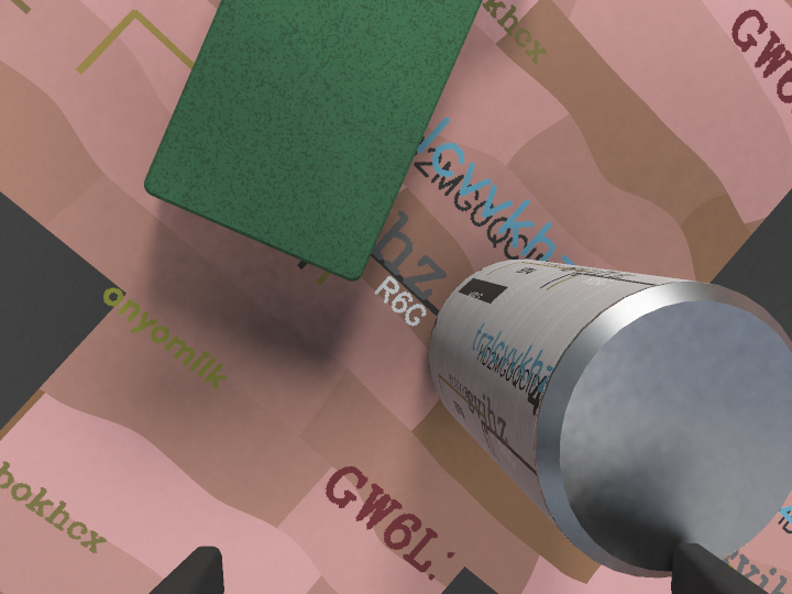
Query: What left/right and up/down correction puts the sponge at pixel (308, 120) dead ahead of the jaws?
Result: Roughly 4.1 centimetres to the left and 11.1 centimetres up.
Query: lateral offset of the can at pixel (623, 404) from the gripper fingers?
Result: About 4.0 centimetres to the right, I think.
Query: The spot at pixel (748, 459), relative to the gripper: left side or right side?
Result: The answer is right.
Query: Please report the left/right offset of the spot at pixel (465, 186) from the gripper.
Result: From here, 1.4 centimetres to the right.
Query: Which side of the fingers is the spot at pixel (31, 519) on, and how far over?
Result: Should be 14.6 centimetres to the left.
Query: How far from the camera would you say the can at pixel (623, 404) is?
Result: It's roughly 14.1 centimetres from the lens.
